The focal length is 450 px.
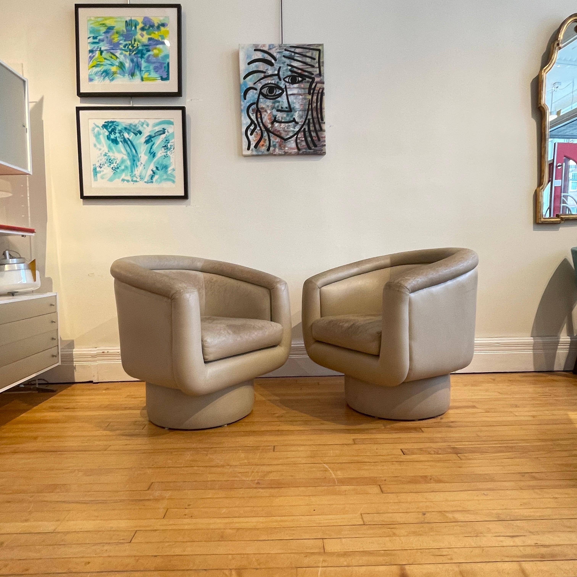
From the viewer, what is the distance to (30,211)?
2.97m

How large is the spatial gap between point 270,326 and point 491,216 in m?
1.87

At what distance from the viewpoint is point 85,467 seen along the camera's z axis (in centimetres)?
173

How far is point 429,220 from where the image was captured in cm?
308

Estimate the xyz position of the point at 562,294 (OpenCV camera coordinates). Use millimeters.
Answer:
(1921, 43, 3127)

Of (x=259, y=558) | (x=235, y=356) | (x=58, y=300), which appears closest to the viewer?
(x=259, y=558)

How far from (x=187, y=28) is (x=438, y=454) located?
2.95 m

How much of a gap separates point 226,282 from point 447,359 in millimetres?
1257

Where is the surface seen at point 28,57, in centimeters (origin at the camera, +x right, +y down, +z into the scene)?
(-170, -151, 292)

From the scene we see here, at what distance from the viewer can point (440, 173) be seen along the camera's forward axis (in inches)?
121

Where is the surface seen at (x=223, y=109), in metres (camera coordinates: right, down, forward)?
(-0.43, -1.20, 2.99)

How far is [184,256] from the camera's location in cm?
265

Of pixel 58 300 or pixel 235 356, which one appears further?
pixel 58 300

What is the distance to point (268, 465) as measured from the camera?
67.8 inches

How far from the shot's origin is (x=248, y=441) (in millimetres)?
1954

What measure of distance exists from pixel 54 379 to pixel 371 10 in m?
3.26

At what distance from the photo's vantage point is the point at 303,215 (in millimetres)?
3055

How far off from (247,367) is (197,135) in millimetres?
1720

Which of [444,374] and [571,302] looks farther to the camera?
[571,302]

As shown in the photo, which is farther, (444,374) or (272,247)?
(272,247)

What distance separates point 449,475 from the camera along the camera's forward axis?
1.62 meters

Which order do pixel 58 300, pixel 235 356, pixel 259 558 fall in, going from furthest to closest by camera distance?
pixel 58 300 → pixel 235 356 → pixel 259 558

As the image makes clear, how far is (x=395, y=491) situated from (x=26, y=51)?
3.36 meters
